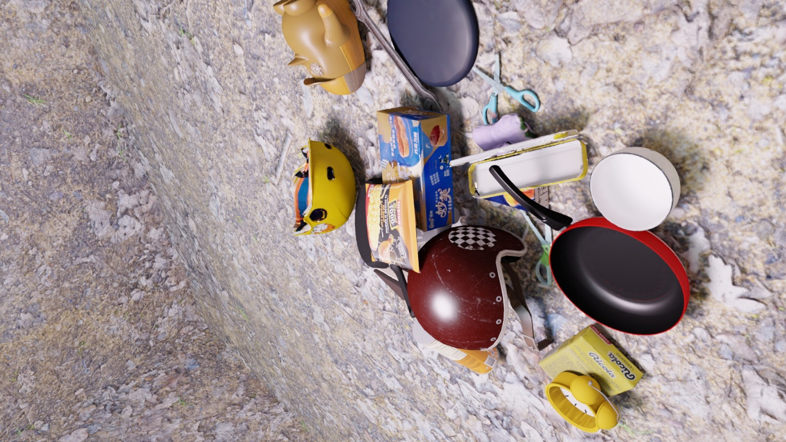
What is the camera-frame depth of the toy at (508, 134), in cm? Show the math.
Edges: (472, 139), (527, 124)
Physical size parallel to the image plane ≈ 9.1 cm
Apparent size = √((527 − 472)² + (139 − 124)²) = 57 px
Focal length ≈ 560 px
Depth = focal length × physical size ÷ apparent size = 560 × 9.1 ÷ 57 = 89.4 cm
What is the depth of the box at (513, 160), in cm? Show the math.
Edges: (451, 165), (581, 140)
Physical size parallel to the image plane ≈ 20.7 cm
Apparent size = √((581 − 451)² + (165 − 140)²) = 132 px
Depth = focal length × physical size ÷ apparent size = 560 × 20.7 ÷ 132 = 87.8 cm
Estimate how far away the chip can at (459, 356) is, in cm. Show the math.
Edges: (412, 333), (497, 364)
Physical size parallel to the image plane ≈ 19.3 cm
Apparent size = √((497 − 412)² + (364 − 333)²) = 90 px
Depth = focal length × physical size ÷ apparent size = 560 × 19.3 ÷ 90 = 120.1 cm
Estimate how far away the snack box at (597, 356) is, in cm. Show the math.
Edges: (563, 341), (616, 395)
Physical size parallel to the image plane ≈ 13.8 cm
Apparent size = √((616 − 563)² + (395 − 341)²) = 76 px
Depth = focal length × physical size ÷ apparent size = 560 × 13.8 ÷ 76 = 101.7 cm
